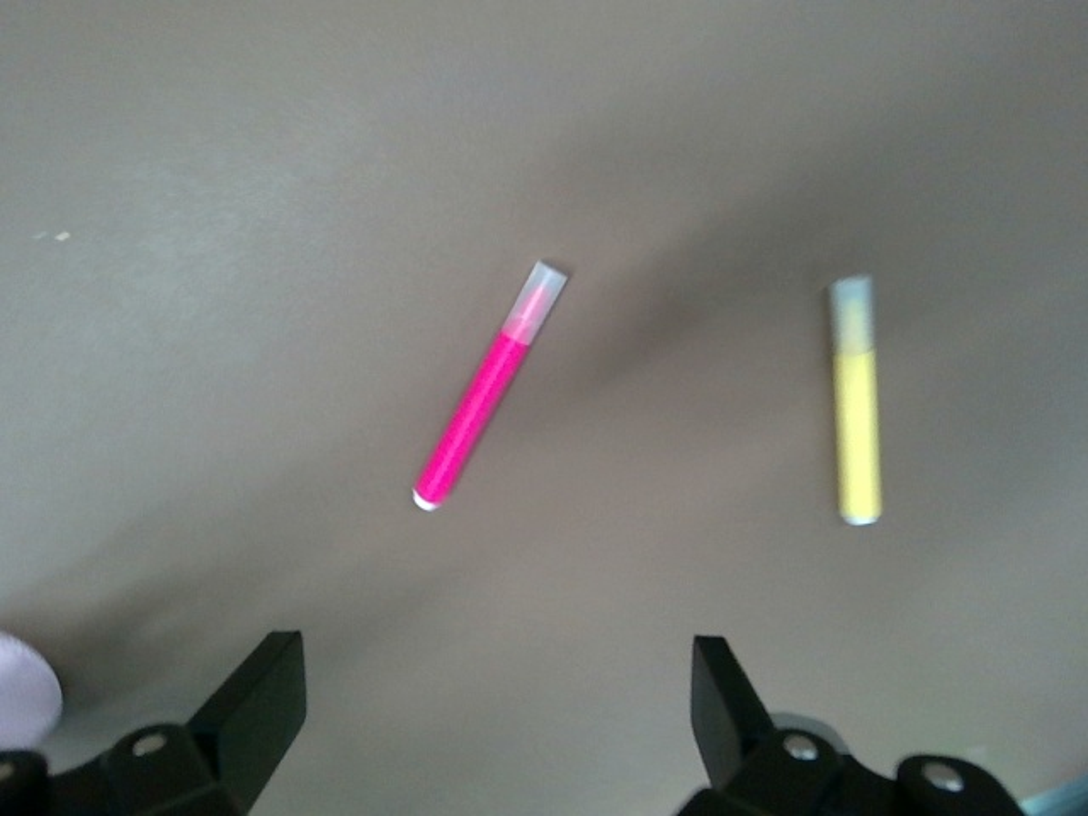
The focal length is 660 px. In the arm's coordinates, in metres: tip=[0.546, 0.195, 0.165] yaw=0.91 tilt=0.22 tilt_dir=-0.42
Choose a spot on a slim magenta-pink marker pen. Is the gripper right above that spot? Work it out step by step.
Slim magenta-pink marker pen: at (538, 296)
Spot straight below the gripper: (503, 421)
Offset right in the picture ≈ 0.017 m
Offset up in the picture ≈ 0.061 m
Picture right, in the arm's axes = (cos(yaw), sin(yaw)) = (cos(0.91), sin(0.91)) = (0.614, 0.790)
Picture up, in the arm's axes = (-sin(yaw), cos(yaw)) = (-0.790, 0.614)
Move = offset right * picture right + offset up * picture up = 0.017 * (0.614, 0.790) + 0.061 * (-0.790, 0.614) = (-0.038, 0.051) m
New position = tip + move = (0.546, 0.195) + (-0.038, 0.051) = (0.508, 0.246) m
Distance to move = sqrt((-0.038)^2 + 0.051^2) = 0.064 m
Lined up (within 0.02 m)? 0.064 >= 0.02, so no
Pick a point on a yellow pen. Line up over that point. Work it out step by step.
Yellow pen: at (852, 293)
Spot straight below the gripper: (503, 421)
Offset right in the picture ≈ 0.166 m
Offset up in the picture ≈ 0.060 m
Picture right, in the arm's axes = (cos(yaw), sin(yaw)) = (cos(0.91), sin(0.91)) = (0.614, 0.790)
Picture up, in the arm's axes = (-sin(yaw), cos(yaw)) = (-0.790, 0.614)
Move = offset right * picture right + offset up * picture up = 0.166 * (0.614, 0.790) + 0.060 * (-0.790, 0.614) = (0.055, 0.168) m
New position = tip + move = (0.546, 0.195) + (0.055, 0.168) = (0.601, 0.363) m
Distance to move = sqrt(0.055^2 + 0.168^2) = 0.177 m
Already lined up (within 0.02 m)? 0.177 >= 0.02, so no
